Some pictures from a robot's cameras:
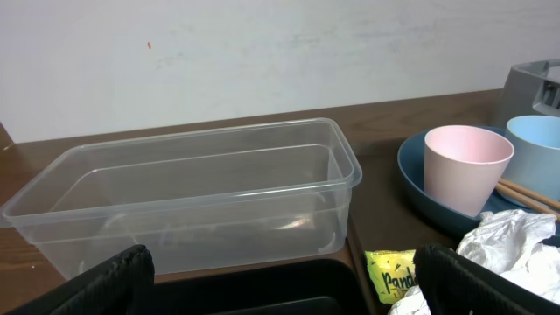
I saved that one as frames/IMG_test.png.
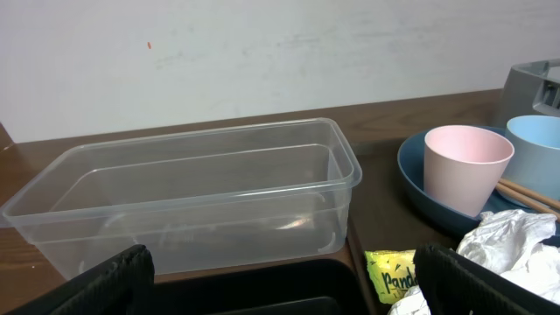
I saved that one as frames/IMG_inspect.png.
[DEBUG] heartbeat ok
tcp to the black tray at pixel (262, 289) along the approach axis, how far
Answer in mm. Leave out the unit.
102
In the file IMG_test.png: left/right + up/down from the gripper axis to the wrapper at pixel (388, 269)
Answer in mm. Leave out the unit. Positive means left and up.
[-98, -133]
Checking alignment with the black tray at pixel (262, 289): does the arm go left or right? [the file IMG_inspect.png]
left
